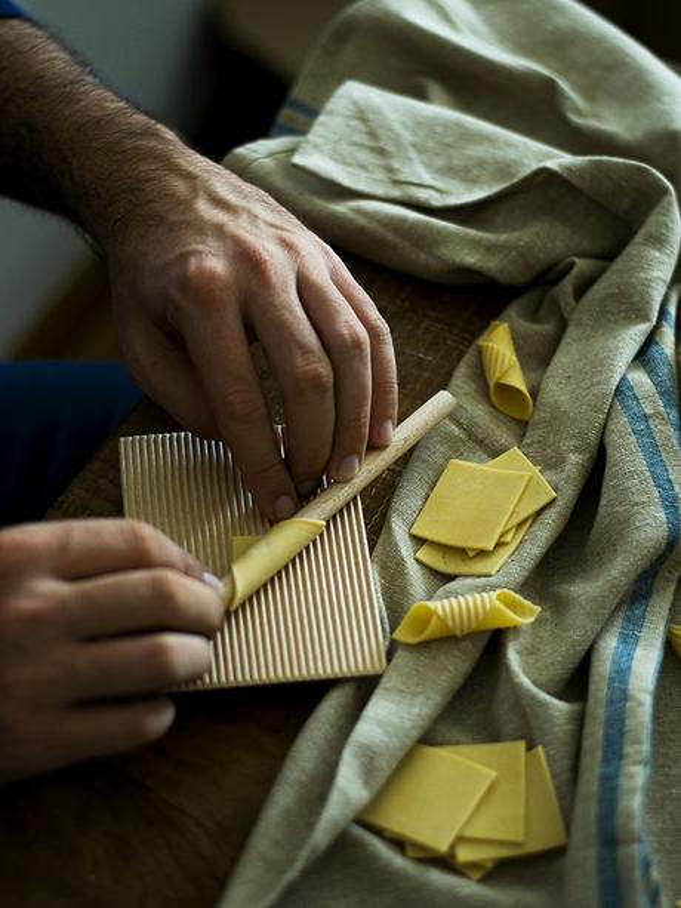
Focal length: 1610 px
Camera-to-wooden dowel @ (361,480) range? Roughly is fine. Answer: about 678 mm
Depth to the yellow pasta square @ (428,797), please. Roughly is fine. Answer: about 605 mm
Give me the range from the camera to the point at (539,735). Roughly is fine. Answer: about 614 mm
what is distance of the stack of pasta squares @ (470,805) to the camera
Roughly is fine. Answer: about 601 mm
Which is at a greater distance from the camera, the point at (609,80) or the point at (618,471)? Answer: the point at (609,80)
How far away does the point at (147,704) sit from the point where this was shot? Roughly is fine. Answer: about 600 mm
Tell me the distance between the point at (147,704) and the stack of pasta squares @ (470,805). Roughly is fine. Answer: about 126 mm
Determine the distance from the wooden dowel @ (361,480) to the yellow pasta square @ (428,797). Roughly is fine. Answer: about 141 mm
